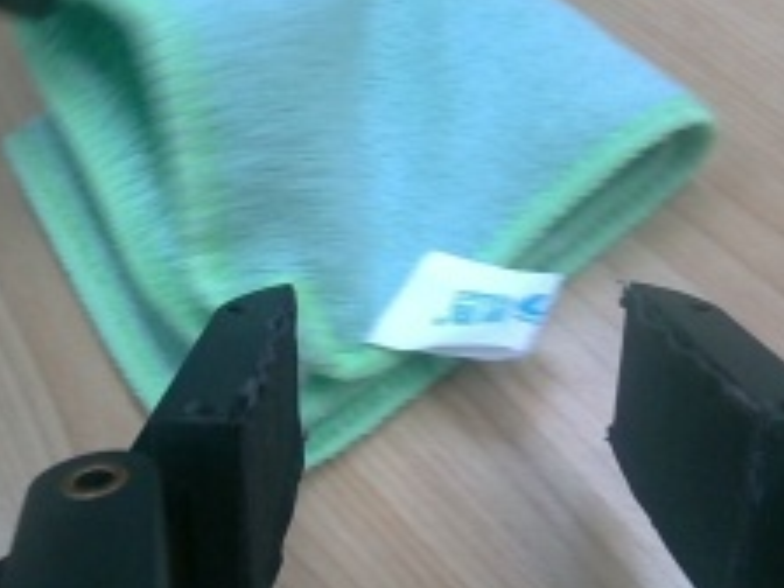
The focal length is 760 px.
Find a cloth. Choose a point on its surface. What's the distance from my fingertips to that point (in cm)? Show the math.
Where the fingertips would meet: pixel (454, 344), depth: about 11.2 cm
Cloth: pixel (355, 92), depth: about 16.3 cm
Ahead = object depth - fingertip depth = 16.3 - 11.2 = 5.1 cm
Right of the fingertips: about -1.7 cm
Down from the fingertips: about -5.1 cm
Distance = sqrt(ahead^2 + right^2 + down^2) = sqrt(5.1^2 + (-1.7)^2 + (-5.1)^2) = 7.4 cm
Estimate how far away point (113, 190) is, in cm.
16.2
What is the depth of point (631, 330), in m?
0.096
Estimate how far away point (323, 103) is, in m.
0.157
